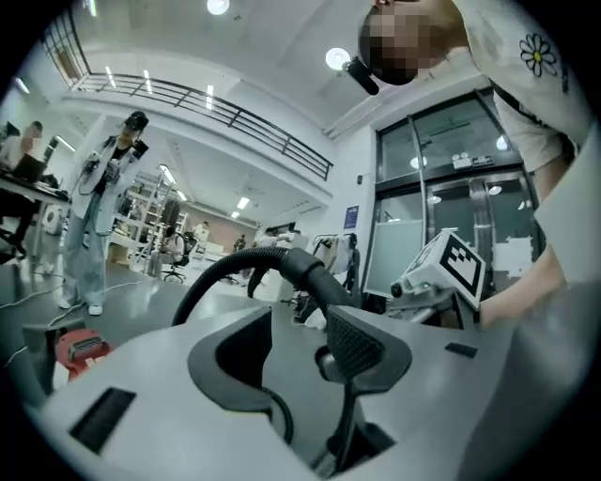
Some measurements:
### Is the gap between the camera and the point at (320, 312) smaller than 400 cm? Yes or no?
Yes.

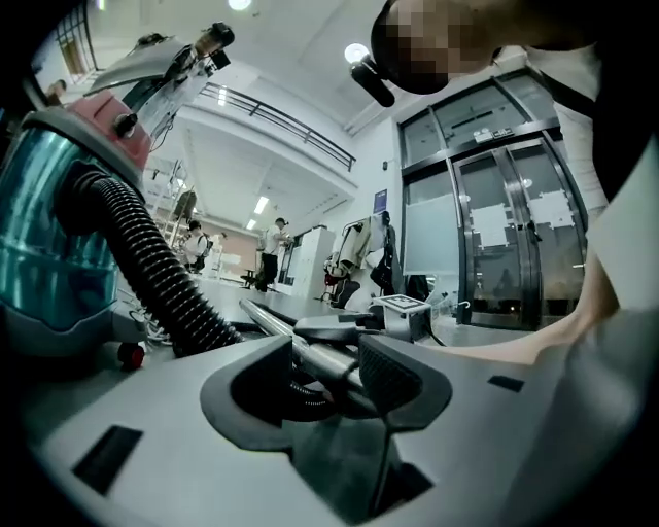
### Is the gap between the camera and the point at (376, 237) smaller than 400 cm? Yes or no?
Yes.

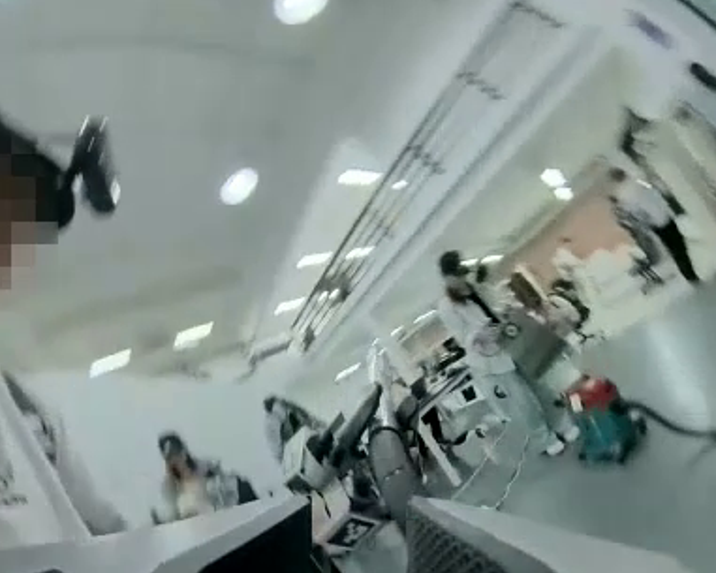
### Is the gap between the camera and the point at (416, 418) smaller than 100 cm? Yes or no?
No.

